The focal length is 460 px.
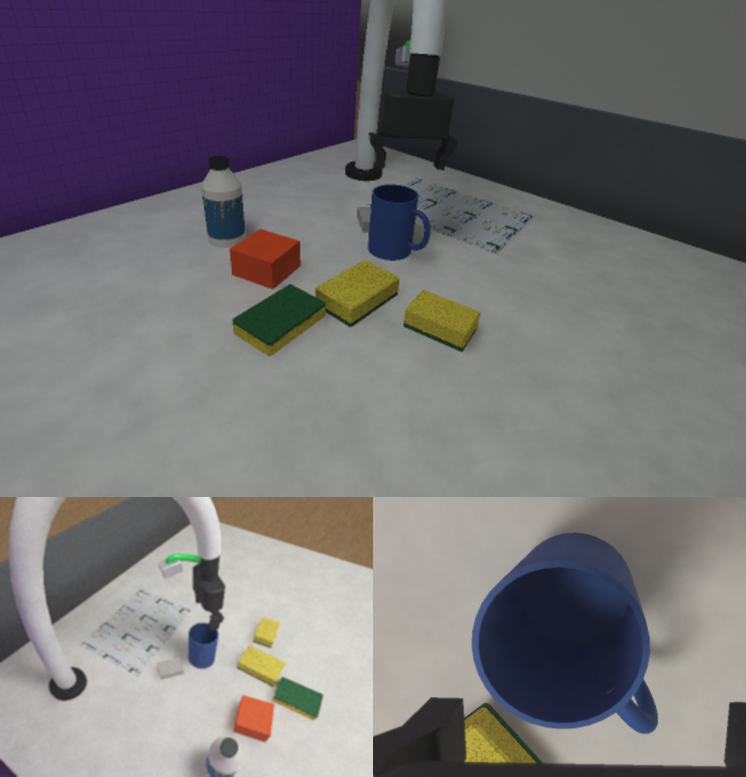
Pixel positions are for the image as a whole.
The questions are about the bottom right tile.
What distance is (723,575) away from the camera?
11.22 inches

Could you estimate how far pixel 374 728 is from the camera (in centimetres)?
34.3

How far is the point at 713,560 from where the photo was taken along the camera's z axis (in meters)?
0.283

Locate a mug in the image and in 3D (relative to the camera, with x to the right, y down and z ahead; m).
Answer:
(566, 637), at (0.005, 0.001, 0.304)

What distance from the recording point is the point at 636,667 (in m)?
0.206

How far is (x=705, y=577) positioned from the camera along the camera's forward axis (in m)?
0.286

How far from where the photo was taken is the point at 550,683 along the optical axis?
0.246 meters

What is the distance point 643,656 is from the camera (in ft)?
0.641
